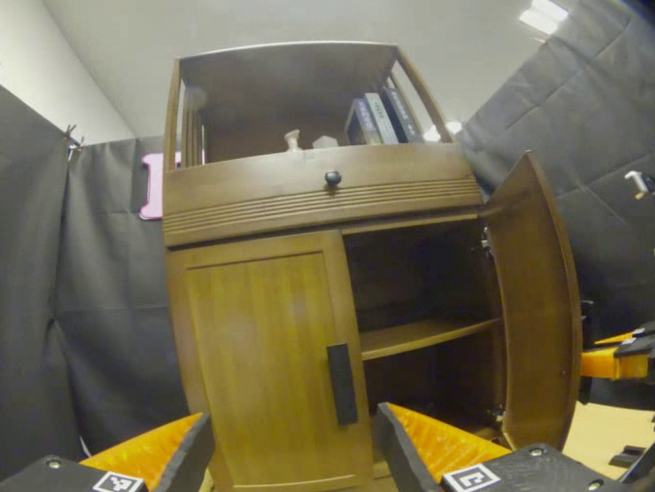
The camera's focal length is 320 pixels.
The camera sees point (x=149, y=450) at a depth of 3.1 inches.
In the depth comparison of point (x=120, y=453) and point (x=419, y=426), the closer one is point (x=120, y=453).
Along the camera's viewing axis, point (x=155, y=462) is 2.9 inches out.
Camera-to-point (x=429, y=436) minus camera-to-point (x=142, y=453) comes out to 1.0 inches.
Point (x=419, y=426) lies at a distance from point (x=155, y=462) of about 4.3 inches.
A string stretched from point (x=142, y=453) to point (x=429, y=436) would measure 4.5 inches.
